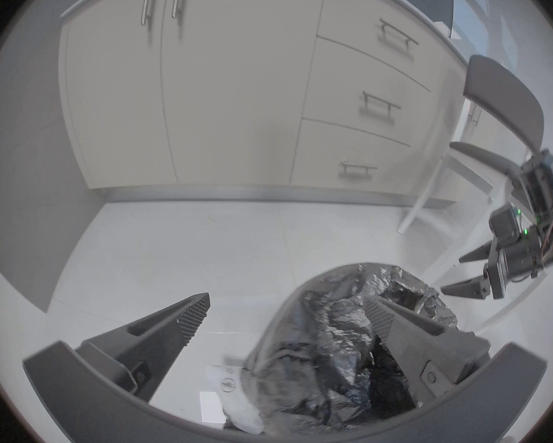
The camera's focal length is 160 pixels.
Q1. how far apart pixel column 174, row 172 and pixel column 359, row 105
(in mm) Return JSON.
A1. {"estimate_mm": 613}

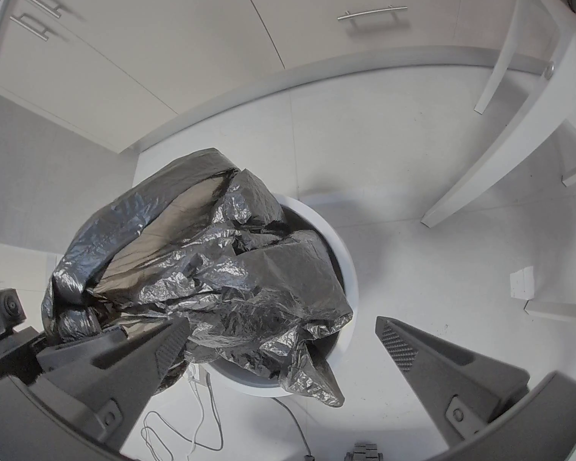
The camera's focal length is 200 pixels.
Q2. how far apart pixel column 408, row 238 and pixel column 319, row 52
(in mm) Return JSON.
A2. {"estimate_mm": 485}

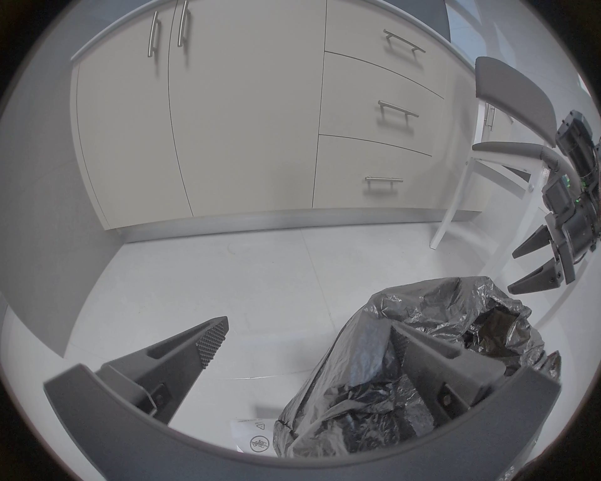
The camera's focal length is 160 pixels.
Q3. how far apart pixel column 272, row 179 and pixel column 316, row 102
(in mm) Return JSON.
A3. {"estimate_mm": 239}

